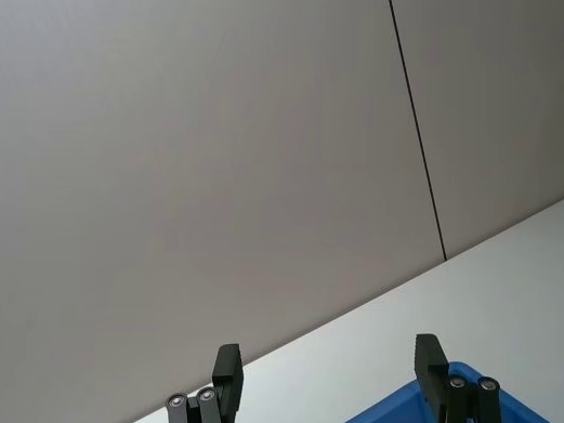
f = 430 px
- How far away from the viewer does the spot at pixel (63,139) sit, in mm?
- around 457mm
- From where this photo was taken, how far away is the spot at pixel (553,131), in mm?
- around 709mm
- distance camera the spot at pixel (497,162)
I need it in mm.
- around 681mm
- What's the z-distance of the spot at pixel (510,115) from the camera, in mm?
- around 670mm
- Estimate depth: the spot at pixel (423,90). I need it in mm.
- around 609mm
